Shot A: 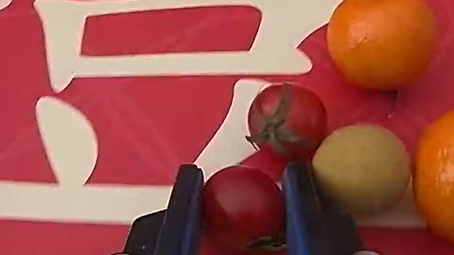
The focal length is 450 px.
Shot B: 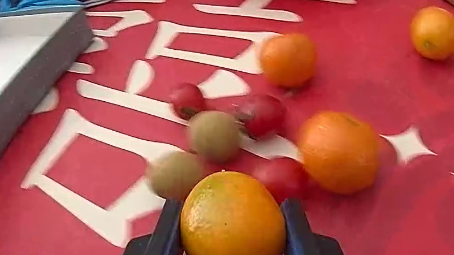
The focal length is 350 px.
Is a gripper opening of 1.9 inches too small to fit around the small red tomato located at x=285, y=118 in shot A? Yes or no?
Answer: no
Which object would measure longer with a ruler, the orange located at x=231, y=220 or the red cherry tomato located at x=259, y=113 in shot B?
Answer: the orange
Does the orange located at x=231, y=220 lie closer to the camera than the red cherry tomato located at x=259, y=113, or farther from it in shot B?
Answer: closer
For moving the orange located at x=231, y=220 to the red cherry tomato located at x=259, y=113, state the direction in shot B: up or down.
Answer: up
